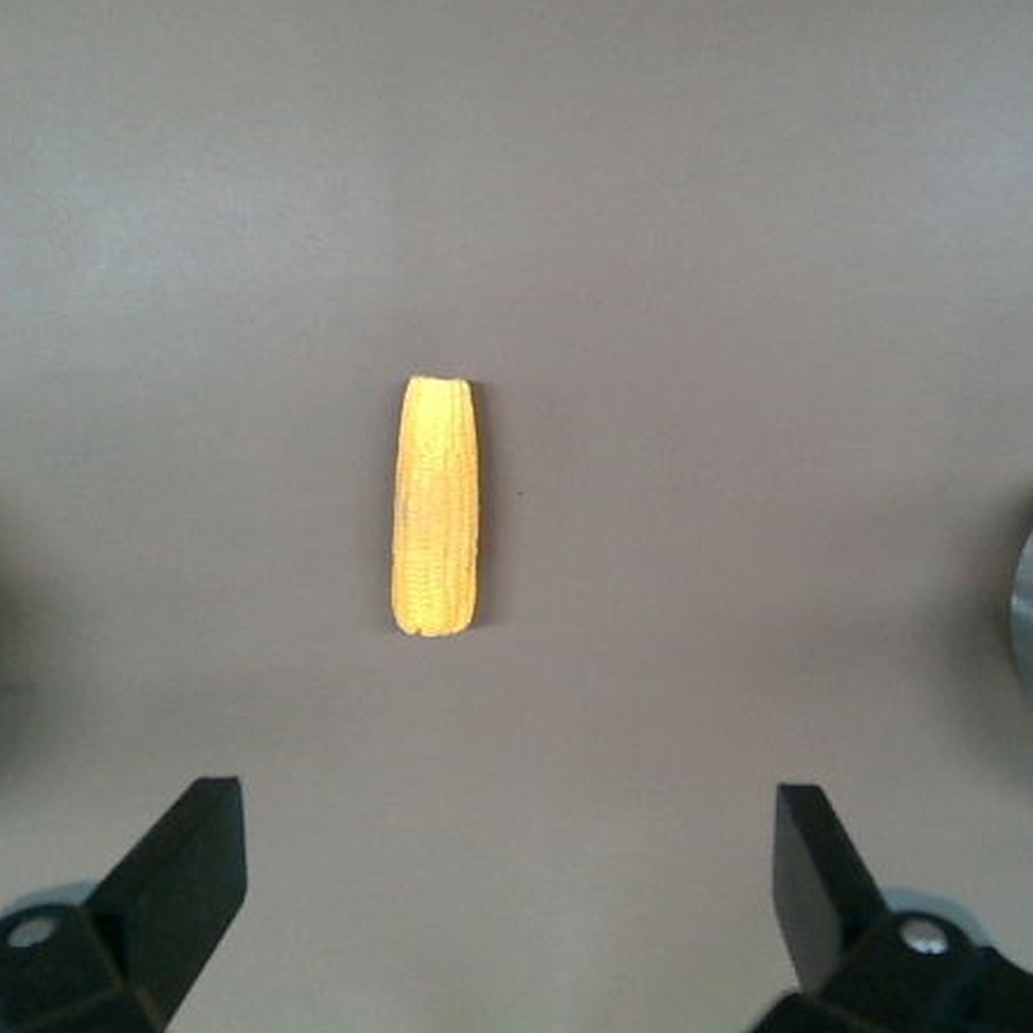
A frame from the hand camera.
teleop here, will the corn fit between the pads at 0.021 meters open? Reply YES or NO.
NO
How long is the corn, as best you can tell?
0.151 meters
Work out how far the corn is from the camera's viewpoint.
0.521 meters
